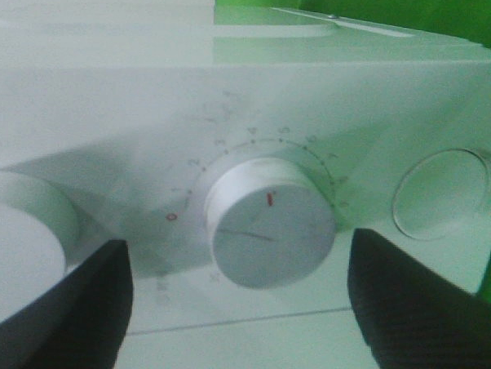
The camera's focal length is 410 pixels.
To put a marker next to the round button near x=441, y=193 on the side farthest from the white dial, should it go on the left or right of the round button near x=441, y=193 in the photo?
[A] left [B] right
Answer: B
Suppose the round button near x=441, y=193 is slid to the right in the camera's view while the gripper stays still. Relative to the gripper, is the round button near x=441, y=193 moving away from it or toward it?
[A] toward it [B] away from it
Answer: B
